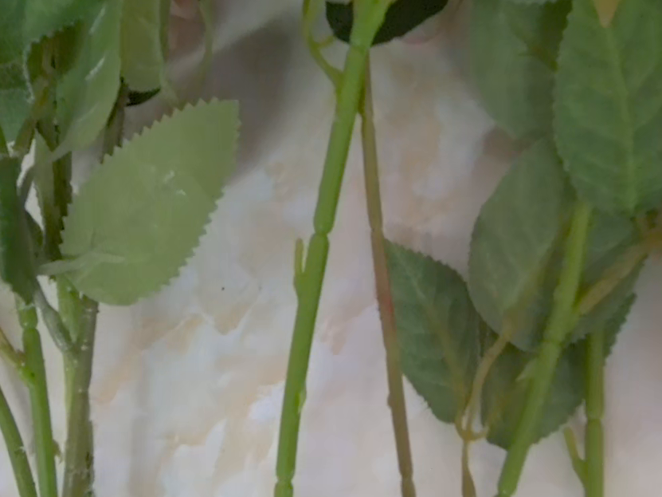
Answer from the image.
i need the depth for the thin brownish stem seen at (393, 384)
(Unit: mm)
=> About 152 millimetres from the camera.
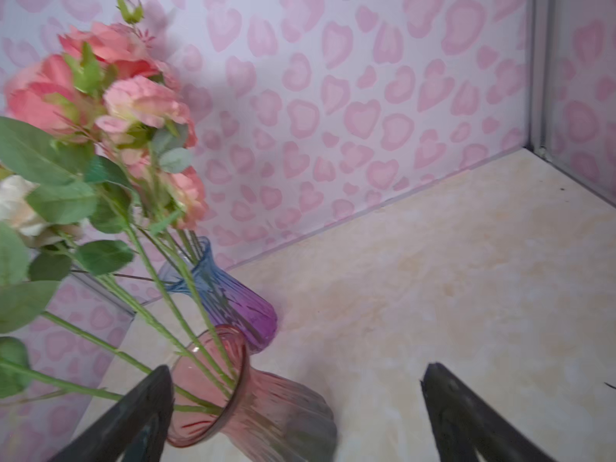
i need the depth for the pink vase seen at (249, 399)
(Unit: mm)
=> About 232 millimetres from the camera.
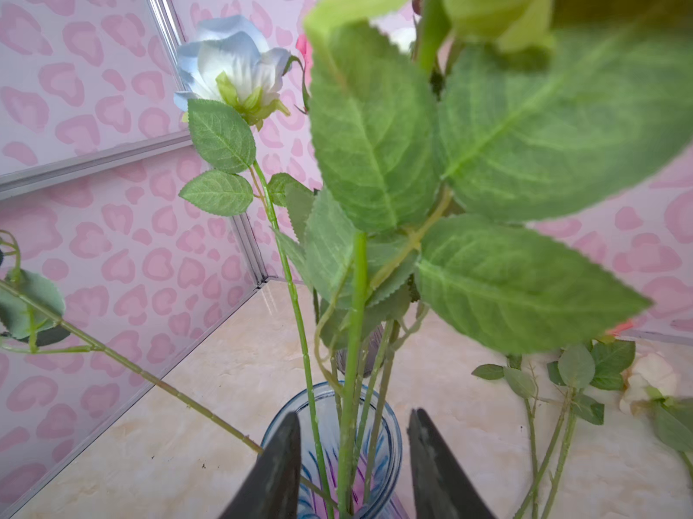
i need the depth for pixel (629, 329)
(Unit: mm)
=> About 488 millimetres from the camera.
